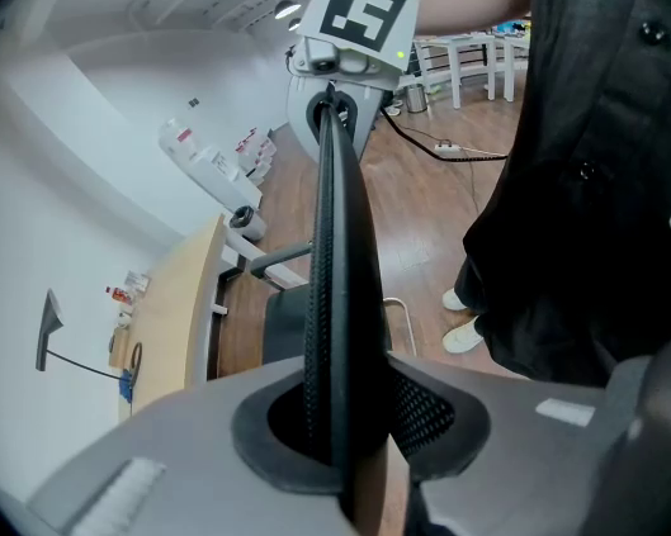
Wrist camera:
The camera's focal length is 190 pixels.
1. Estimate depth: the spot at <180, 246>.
roughly 821mm
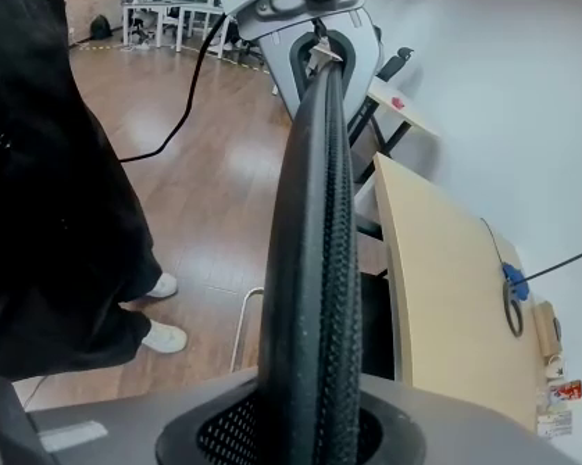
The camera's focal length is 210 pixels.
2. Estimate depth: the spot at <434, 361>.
roughly 286mm
